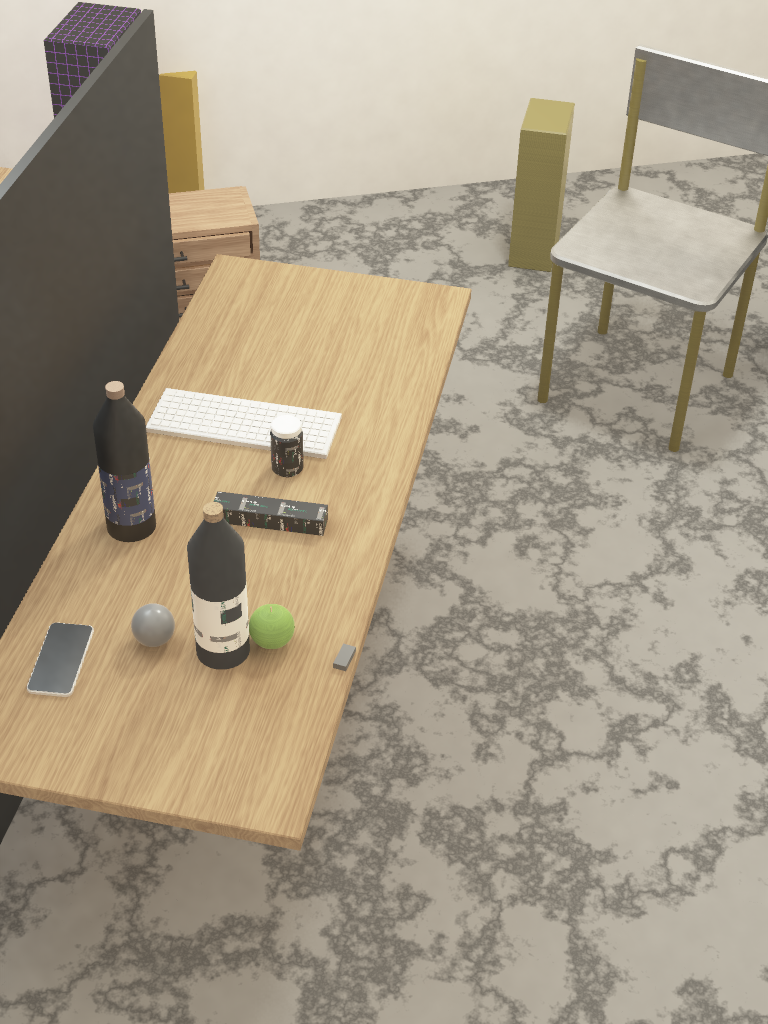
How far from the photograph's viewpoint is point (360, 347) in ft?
10.177

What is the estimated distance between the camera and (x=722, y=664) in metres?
3.305

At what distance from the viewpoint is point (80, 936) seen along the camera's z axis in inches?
108.65

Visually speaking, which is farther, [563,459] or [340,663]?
[563,459]

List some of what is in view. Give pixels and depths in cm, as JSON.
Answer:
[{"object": "bottle", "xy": [124, 467], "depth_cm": 253.1}, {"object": "keyboard", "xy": [238, 421], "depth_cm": 288.1}]

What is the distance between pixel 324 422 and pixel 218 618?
655 mm

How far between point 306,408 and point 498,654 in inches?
30.18

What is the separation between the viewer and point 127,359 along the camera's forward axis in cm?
319.8

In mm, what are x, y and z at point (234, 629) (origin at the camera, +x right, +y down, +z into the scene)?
(-238, 187, 2372)

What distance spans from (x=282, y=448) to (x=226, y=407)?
23.4 cm

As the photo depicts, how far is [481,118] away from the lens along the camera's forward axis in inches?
186.16

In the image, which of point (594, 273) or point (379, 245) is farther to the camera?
point (379, 245)

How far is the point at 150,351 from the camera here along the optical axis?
3344 mm

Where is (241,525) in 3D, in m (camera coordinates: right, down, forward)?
(-0.256, 0.024, 2.681)

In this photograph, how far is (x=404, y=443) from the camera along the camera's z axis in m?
2.869

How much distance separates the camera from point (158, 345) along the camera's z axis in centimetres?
339.4

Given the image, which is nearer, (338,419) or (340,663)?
(340,663)

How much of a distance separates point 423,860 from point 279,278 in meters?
1.291
